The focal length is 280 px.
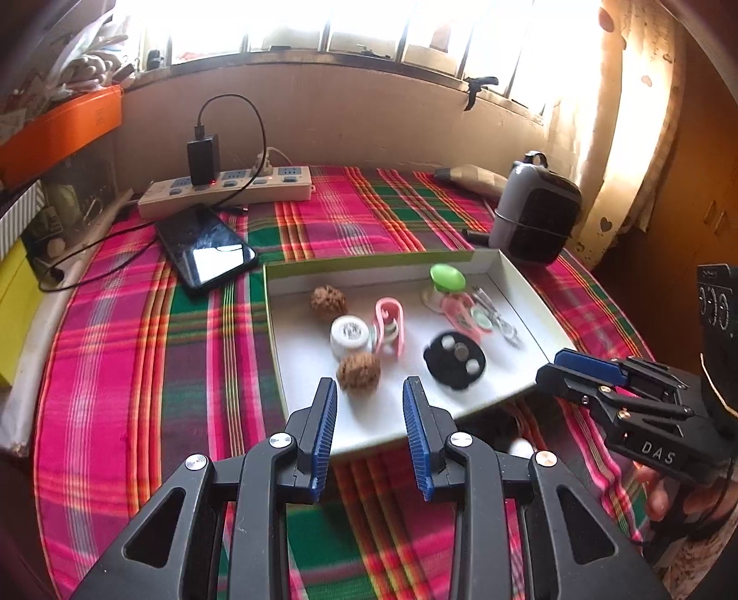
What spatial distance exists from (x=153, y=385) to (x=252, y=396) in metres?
0.080

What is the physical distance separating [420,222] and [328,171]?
20.2cm

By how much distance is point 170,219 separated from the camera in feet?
0.902

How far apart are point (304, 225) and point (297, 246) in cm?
3.8

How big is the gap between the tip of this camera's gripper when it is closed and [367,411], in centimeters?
5.8

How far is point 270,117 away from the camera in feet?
1.267

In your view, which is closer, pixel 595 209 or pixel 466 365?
pixel 466 365

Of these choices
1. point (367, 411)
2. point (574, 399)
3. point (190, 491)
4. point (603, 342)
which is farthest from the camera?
point (603, 342)

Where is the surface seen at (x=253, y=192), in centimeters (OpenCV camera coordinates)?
(-15.1, -15.8, 32.6)

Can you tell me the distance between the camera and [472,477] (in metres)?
0.062

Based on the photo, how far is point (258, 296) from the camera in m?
0.230

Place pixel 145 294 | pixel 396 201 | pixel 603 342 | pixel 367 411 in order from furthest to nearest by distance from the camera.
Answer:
pixel 396 201 > pixel 603 342 > pixel 145 294 > pixel 367 411

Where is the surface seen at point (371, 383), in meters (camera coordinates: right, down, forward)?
(0.001, 0.043, 0.173)

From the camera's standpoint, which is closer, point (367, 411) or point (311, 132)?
point (367, 411)

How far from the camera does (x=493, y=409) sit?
0.178 meters

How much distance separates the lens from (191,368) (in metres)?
0.175

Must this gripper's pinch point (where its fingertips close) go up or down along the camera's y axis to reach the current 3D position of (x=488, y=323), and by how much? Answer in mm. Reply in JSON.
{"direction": "up", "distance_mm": 27}

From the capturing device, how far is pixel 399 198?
1.359 ft

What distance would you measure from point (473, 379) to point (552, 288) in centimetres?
23.4

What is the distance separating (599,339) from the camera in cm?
27.5

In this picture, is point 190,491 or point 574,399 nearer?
point 190,491

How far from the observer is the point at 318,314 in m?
0.210

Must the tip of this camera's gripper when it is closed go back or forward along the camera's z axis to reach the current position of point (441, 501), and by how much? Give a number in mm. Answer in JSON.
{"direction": "back", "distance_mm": 66}

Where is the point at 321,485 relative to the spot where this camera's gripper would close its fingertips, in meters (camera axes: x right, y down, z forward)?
(-0.013, 0.014, -0.061)

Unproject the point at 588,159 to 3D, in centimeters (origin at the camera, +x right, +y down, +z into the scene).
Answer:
(40.2, -28.2, 34.8)

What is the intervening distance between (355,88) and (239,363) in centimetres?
48.7
